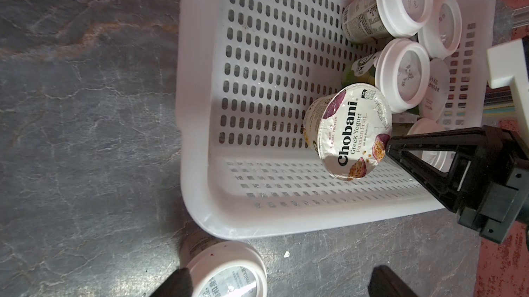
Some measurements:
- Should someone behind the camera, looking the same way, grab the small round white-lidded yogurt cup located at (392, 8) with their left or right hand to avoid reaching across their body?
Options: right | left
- right
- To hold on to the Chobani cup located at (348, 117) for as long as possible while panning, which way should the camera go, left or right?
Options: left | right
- right
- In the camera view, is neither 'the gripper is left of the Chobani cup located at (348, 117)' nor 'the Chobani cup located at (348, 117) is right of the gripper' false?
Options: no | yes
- yes
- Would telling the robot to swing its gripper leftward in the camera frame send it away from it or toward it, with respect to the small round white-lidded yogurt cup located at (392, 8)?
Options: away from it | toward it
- away from it
